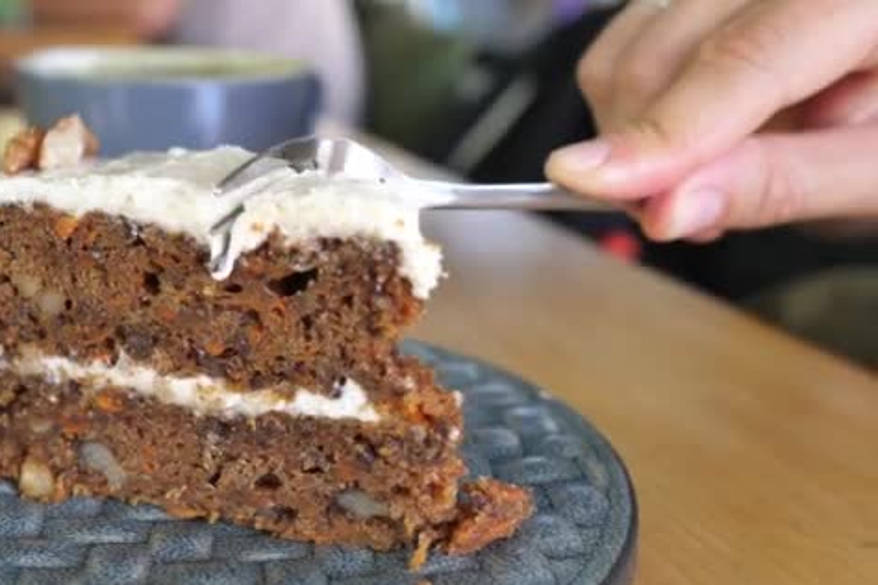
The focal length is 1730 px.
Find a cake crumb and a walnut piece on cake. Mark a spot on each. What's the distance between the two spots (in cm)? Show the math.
Cake crumb: pixel (488, 515), depth ~ 31.3 cm
Walnut piece on cake: pixel (50, 147), depth ~ 34.2 cm
Difference across the image ~ 10.9 cm
Depth difference = 34.2 - 31.3 = 2.9 cm
Distance = sqrt(difference across the image**2 + depth difference**2) = sqrt(10.9**2 + 2.9**2) = 11.3 cm
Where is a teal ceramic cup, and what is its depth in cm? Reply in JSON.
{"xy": [169, 95], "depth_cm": 45.7}
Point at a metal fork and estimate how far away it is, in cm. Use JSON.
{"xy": [373, 171], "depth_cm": 33.2}
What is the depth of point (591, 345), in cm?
43.3
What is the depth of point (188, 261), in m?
0.322
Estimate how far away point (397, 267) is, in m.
0.312
